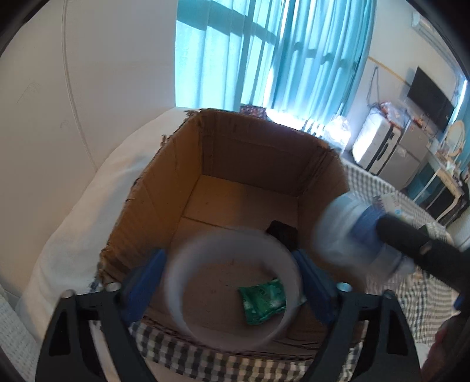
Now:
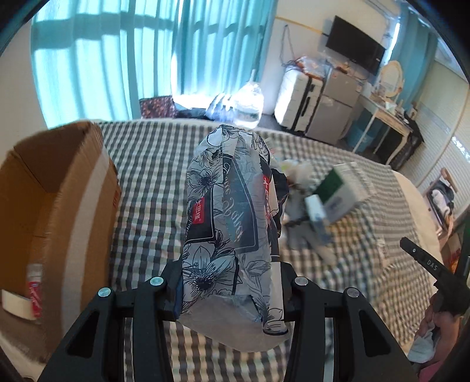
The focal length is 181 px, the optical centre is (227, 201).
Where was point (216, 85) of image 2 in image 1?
[305, 108]
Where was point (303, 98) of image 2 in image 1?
[382, 143]
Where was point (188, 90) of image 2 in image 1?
[278, 106]
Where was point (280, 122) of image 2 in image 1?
[358, 161]
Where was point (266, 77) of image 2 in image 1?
[351, 113]
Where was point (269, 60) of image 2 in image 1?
[357, 98]
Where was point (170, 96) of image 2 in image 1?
[265, 108]
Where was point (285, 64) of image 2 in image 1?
[370, 105]
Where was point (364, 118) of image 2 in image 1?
[427, 173]
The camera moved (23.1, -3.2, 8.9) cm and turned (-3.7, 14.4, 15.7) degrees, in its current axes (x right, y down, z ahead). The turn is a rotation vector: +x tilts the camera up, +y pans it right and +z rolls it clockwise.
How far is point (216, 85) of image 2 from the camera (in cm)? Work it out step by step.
Match in image 1: (305, 108)
Lens distortion: too large to triangulate
Depth ≈ 164.9 cm
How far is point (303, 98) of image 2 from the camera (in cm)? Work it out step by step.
Match in image 1: (382, 143)
Lens distortion: too large to triangulate
Depth ≈ 128.0 cm
